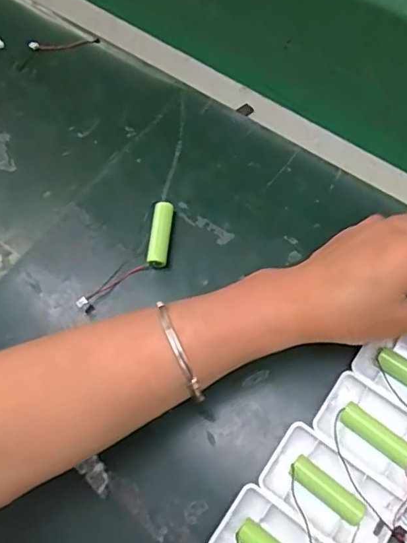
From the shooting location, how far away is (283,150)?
426mm

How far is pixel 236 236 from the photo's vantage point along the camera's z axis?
407 mm

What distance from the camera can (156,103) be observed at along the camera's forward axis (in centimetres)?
46.1

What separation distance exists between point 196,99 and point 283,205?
0.434 feet

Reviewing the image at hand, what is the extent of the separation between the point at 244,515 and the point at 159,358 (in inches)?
4.38

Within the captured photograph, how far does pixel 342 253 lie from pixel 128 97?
10.32 inches

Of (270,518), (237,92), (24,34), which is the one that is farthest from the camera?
(24,34)

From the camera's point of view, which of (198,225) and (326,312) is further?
(198,225)

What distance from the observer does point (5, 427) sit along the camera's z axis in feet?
0.91

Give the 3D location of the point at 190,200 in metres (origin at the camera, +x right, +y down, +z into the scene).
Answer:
(-0.009, -0.058, 0.424)

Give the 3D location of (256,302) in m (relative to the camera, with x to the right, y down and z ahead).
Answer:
(0.031, 0.017, 0.303)

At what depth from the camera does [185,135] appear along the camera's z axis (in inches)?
17.51

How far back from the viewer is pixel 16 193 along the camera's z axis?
17.77 inches

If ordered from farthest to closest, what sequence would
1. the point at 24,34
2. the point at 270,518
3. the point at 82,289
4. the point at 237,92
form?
1. the point at 24,34
2. the point at 237,92
3. the point at 82,289
4. the point at 270,518

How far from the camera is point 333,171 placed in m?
0.41

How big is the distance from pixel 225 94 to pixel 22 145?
182mm

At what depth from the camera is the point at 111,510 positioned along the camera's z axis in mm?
347

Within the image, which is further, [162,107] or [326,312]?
[162,107]

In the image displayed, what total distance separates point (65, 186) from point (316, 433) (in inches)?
10.75

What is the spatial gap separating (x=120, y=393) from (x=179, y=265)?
0.14m

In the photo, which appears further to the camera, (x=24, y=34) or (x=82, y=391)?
(x=24, y=34)

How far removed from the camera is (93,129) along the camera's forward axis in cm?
46.4

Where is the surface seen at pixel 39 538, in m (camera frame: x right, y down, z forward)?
(-0.095, 0.157, 0.348)
